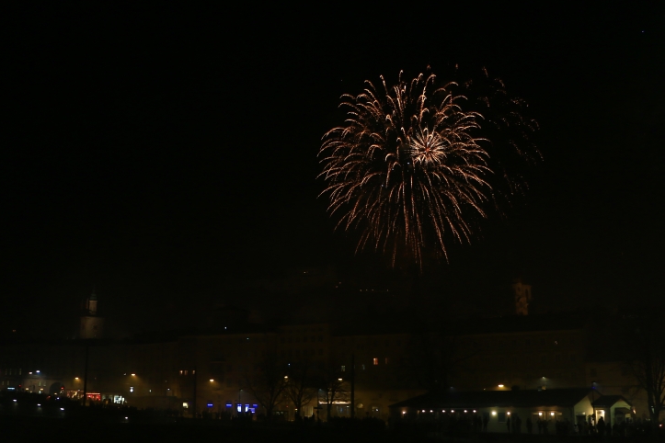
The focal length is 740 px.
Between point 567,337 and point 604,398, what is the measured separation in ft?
82.4

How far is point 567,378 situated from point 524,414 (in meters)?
26.6

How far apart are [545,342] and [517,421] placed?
33379 millimetres

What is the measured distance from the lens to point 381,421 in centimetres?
4687

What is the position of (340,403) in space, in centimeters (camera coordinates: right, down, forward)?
(88, 1958, 7930)

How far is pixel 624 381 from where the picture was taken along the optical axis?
6721 cm

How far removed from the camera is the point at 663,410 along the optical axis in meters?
55.5

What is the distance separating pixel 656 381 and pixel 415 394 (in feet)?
98.5

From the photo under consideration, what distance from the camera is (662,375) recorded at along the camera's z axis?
53.2 metres

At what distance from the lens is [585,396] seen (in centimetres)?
4861

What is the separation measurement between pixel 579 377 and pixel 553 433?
31.9m

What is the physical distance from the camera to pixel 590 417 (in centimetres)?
4688

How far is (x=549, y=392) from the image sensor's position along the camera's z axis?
50.6 m

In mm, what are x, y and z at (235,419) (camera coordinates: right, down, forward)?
(-7670, 15570, 57970)

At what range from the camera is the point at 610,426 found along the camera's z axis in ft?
133

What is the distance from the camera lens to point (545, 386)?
71876mm

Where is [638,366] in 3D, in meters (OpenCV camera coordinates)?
(24.74, 11.70, 60.06)

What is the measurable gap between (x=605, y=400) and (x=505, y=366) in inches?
1164
